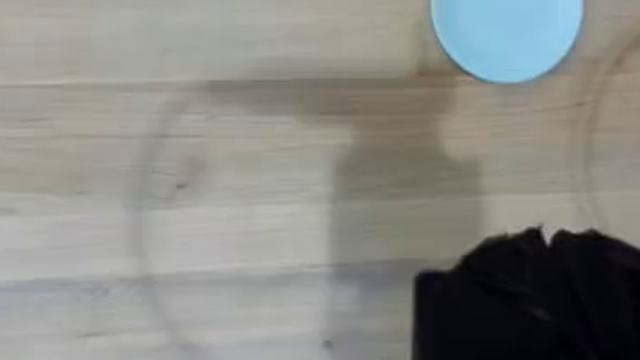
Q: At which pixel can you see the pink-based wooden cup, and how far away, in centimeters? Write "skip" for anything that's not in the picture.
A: skip
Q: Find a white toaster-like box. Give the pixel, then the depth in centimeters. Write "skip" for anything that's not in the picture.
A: skip
